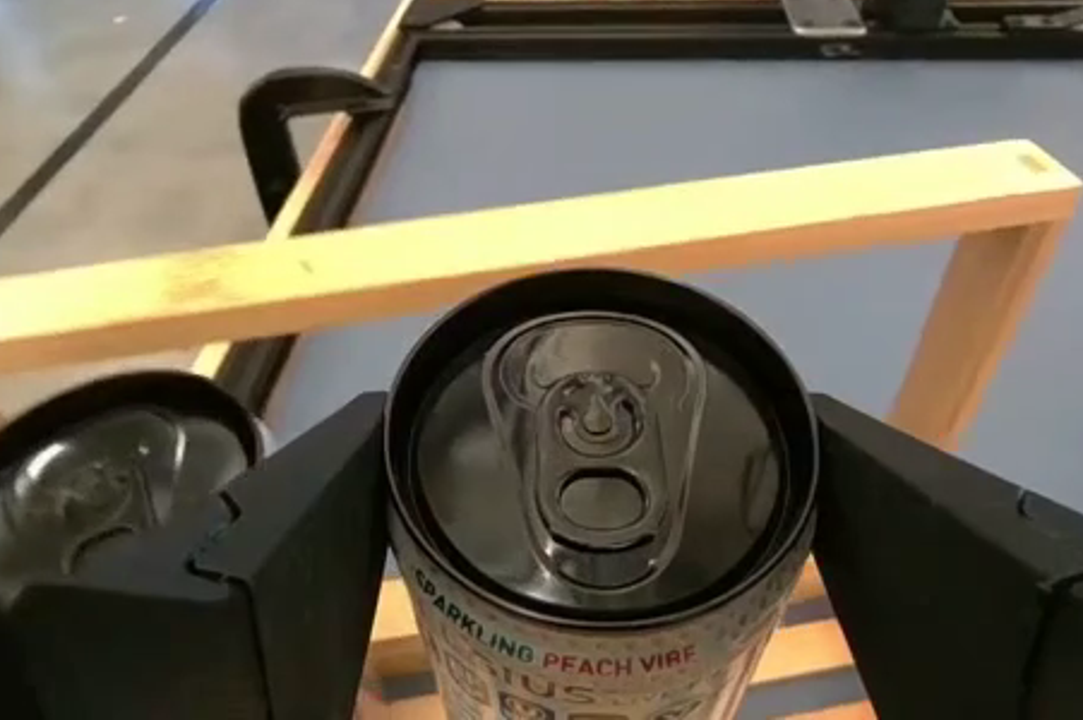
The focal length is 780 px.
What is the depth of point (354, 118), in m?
0.537
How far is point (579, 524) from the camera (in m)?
0.089
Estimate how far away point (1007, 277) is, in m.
0.180
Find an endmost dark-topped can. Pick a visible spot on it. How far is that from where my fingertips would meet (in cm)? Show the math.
Where the fingertips would meet: at (595, 431), depth ≈ 11.0 cm
Endmost dark-topped can: at (603, 471), depth ≈ 9.3 cm
Ahead = object depth − fingertip depth = 9.3 − 11.0 = -1.7 cm
Right of the fingertips ≈ -0.1 cm
Down from the fingertips ≈ 0.2 cm
Total distance = √(ahead² + right² + down²) = √((-1.7)² + (-0.1)² + 0.2²) = 1.7 cm
